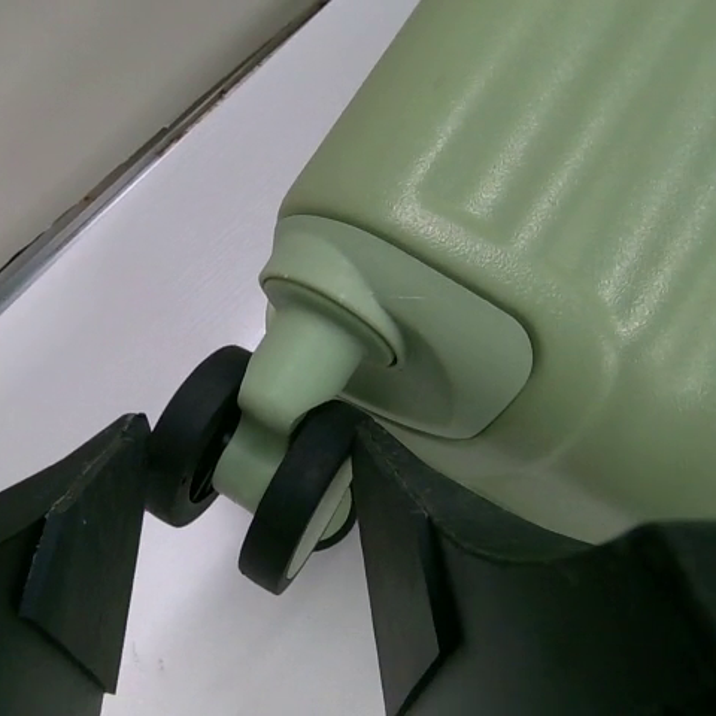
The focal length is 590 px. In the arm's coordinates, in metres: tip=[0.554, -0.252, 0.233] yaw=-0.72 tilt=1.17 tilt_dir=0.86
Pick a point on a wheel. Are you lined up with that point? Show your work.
Wheel: pixel (293, 500)
Spot straight below the gripper: (251, 430)
Offset right in the picture: about 0.010 m
Offset up in the picture: about -0.018 m
Picture right, in the arm's axes = (cos(yaw), sin(yaw)) = (cos(-0.72), sin(-0.72)) = (0.752, -0.659)
Picture up, in the arm's axes = (-sin(yaw), cos(yaw)) = (0.659, 0.752)
Move = offset right * picture right + offset up * picture up = 0.010 * (0.752, -0.659) + (-0.018) * (0.659, 0.752) = (-0.004, -0.020) m
Target = tip + move = (0.554, -0.252) + (-0.004, -0.020) = (0.550, -0.272) m
Length of the move = sqrt((-0.004)^2 + (-0.020)^2) = 0.02040 m
Lined up (within 0.02 m)? 0.02040 >= 0.02, so no
